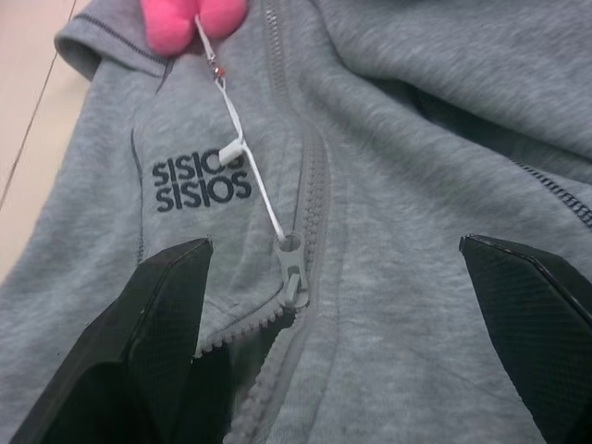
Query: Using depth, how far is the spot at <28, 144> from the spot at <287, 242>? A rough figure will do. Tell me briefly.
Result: Around 9 inches.
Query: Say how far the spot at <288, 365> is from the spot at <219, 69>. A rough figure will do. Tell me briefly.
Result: 6 inches or so.
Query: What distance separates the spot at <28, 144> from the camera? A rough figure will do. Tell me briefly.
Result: Roughly 10 inches.
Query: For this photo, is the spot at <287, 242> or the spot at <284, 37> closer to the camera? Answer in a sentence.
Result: The spot at <287, 242> is nearer.
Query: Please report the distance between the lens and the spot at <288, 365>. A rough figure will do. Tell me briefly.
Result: Around 4 inches.
